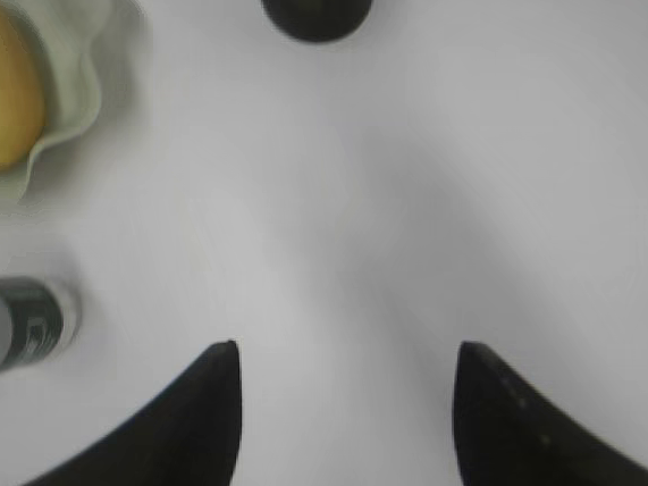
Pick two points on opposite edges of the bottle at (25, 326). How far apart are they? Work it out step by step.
Real size ≈ 5.1 cm
Edge pixels: (25, 277), (25, 363)
Size in the image = 363 - 277 = 86 px
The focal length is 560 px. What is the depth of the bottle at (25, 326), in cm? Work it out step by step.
Depth = focal length × real size / size in the image = 560 × 5.1 / 86 = 33.2 cm
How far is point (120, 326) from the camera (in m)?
0.373
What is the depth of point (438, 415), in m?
0.364
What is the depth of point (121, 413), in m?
0.370
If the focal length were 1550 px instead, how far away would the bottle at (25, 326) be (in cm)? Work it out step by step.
Depth = focal length × real size / size in the image = 1550 × 5.1 / 86 = 91.9 cm
